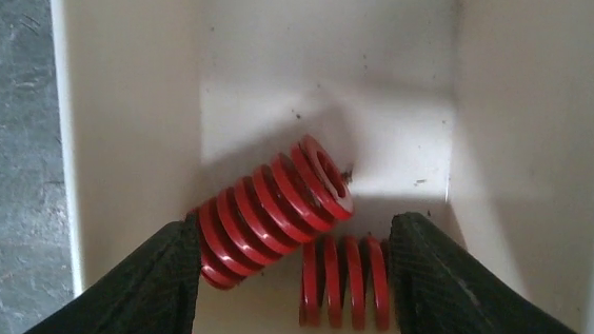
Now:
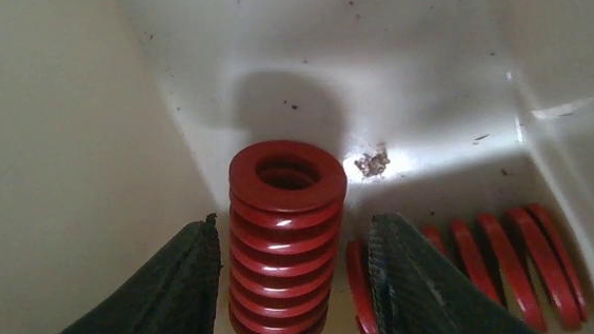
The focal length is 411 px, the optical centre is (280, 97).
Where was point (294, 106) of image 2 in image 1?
[298, 116]
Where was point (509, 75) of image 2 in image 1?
[450, 141]
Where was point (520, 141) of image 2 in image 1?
[446, 192]
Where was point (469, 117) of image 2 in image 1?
[417, 163]
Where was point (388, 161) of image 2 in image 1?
[350, 180]
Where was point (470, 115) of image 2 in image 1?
[418, 162]
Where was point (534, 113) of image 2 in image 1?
[460, 172]
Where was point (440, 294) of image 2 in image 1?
on the gripper
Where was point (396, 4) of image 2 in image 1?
[392, 67]
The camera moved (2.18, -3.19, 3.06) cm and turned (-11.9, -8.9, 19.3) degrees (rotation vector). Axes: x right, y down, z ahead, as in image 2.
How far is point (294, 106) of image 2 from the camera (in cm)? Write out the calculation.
Match in image 1: (298, 116)
Lens distortion: small
With the camera's turn undone = (298, 116) rotated by (11.9, 8.9, -19.3) degrees = (353, 13)
Parallax in y = 13 - 106 = -93 px
Pixels from centre = 13 - 97 = -84 px
Depth = (focal length * move down - pixels from centre * move ahead) / parallax = (411 * (-3.19) - (-84) * 3.06) / (-93) = (-1311.09 - (-257.04)) / (-93) = -1054.05 / (-93) = 11.3 cm
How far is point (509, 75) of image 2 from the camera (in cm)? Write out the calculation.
Match in image 1: (450, 141)
Lens distortion: small
With the camera's turn undone = (450, 141) rotated by (11.9, 8.9, -19.3) degrees = (523, -19)
Parallax in y = -19 - 75 = -94 px
Pixels from centre = -19 - 97 = -116 px
Depth = (focal length * move down - pixels from centre * move ahead) / parallax = (411 * (-3.19) - (-116) * 3.06) / (-94) = (-1311.09 - (-354.96)) / (-94) = -956.13 / (-94) = 10.2 cm
